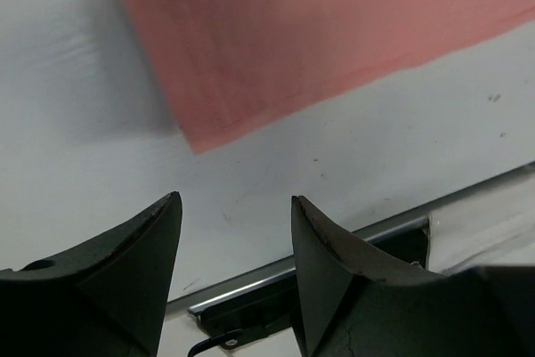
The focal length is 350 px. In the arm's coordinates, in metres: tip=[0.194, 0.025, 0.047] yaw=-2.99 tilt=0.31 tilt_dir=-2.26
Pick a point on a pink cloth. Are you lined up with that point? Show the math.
Pink cloth: pixel (256, 32)
Where the gripper would land: (218, 140)
Offset right in the image ≈ 0.019 m
Offset up in the image ≈ 0.056 m
Image right, in the arm's axes = (cos(yaw), sin(yaw)) = (cos(-2.99), sin(-2.99)) = (-0.989, -0.151)
Image up, in the arm's axes = (-sin(yaw), cos(yaw)) = (0.151, -0.989)
Move = offset right · image right + offset up · image up = 0.019 · (-0.989, -0.151) + 0.056 · (0.151, -0.989) = (-0.010, -0.058) m
Goal = tip + move = (0.194, 0.025) + (-0.010, -0.058) = (0.184, -0.033) m
Length of the move = √((-0.010)² + (-0.058)²) = 0.059 m
Lined up (within 0.02 m)? 0.059 ≥ 0.02, so no
